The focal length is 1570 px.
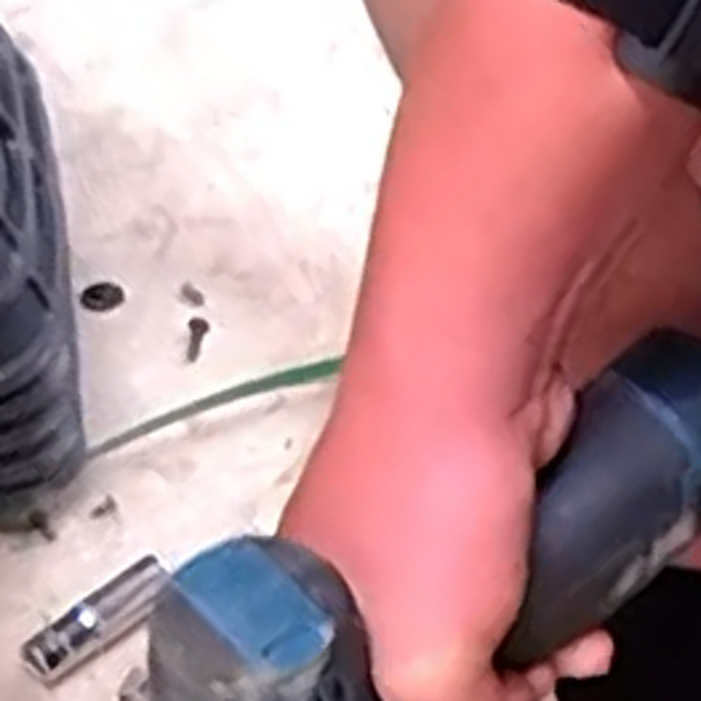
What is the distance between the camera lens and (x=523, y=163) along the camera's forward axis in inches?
13.66

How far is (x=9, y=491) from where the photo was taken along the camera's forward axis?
76.5 cm

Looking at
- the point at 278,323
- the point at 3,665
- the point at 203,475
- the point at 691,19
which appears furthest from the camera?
the point at 278,323

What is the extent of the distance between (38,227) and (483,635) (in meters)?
0.45

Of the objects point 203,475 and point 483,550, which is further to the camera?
point 203,475

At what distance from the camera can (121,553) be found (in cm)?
77.2

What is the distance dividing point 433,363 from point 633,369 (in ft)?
0.30

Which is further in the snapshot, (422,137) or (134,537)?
(134,537)

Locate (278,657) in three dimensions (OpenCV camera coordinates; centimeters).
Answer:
(-1.6, 6.7, 33.8)

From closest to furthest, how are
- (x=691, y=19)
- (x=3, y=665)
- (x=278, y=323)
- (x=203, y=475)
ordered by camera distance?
(x=691, y=19), (x=3, y=665), (x=203, y=475), (x=278, y=323)

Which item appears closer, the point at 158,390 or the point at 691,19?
the point at 691,19

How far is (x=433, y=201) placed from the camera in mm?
354

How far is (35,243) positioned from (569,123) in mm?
444

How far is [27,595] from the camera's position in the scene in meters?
0.75

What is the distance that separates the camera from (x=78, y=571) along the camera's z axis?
76.1cm

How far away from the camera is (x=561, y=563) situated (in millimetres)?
401

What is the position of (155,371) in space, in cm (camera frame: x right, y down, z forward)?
(-11.1, 1.2, 89.7)

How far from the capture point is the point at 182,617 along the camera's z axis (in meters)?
0.34

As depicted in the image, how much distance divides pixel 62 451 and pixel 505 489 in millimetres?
439

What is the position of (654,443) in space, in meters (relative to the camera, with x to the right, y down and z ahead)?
(0.081, 0.025, 0.418)

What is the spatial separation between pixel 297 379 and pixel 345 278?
119mm

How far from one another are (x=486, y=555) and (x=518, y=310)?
58 mm

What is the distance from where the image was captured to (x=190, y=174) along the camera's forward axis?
1.07 m
